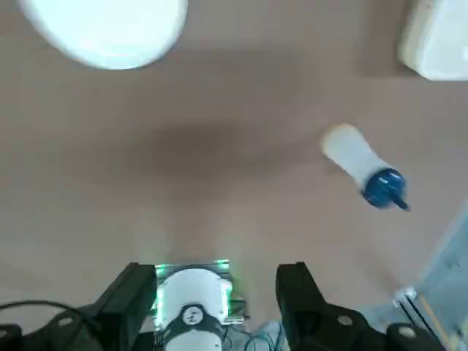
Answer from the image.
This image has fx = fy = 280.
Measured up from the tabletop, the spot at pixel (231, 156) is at 0 inches.
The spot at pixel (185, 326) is 5 inches above the tabletop.
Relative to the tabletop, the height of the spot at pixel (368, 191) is 6 inches.
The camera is 18 inches above the tabletop.
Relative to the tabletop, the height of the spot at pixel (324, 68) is 0 inches.
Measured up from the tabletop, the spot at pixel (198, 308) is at 4 inches.
